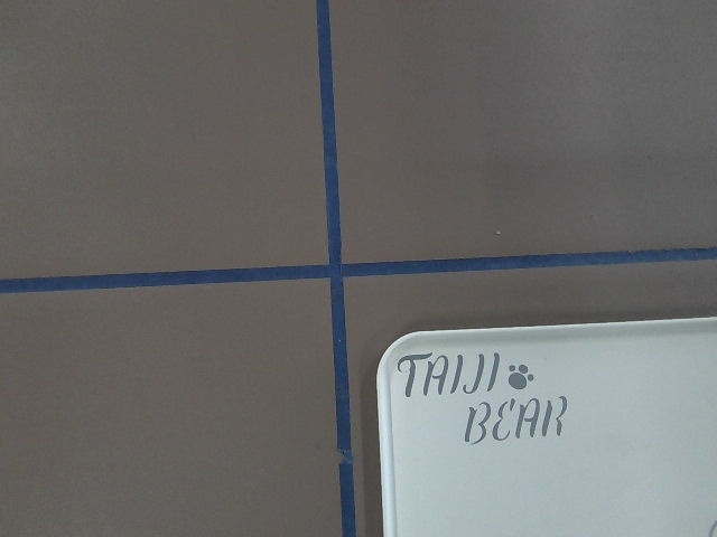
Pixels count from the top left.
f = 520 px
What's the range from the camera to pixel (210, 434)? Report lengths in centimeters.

It's roughly 37.5 cm from the lens.

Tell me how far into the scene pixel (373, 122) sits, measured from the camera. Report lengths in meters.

The depth is 0.406 m.

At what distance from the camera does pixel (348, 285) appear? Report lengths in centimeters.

That's 39.4 cm.

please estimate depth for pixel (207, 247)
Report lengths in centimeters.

It's 38.7 cm away.

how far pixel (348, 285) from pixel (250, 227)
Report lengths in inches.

Best guess: 3.4 in.

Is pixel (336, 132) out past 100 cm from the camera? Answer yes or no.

no

